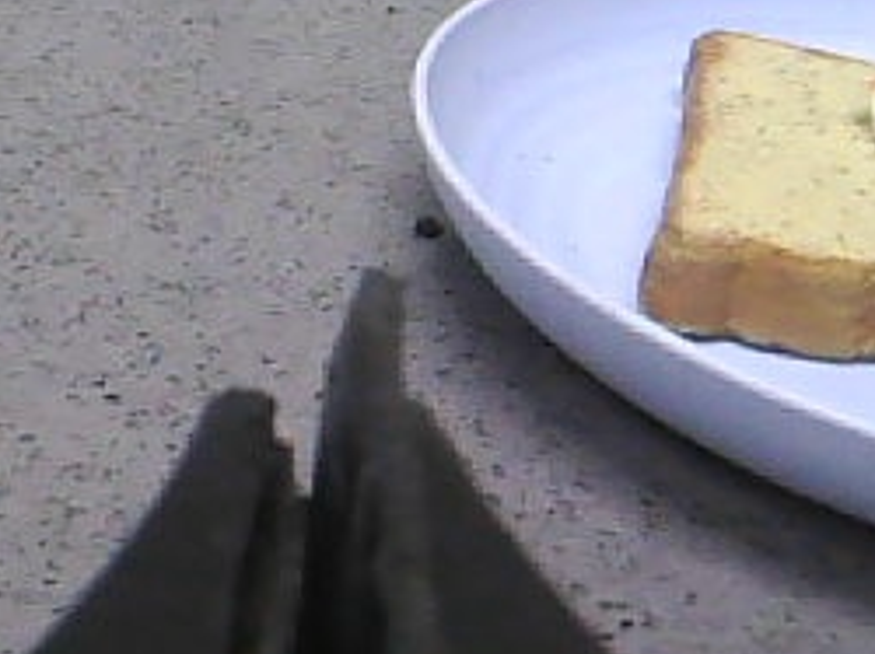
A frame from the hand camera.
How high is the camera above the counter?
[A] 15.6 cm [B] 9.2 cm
A

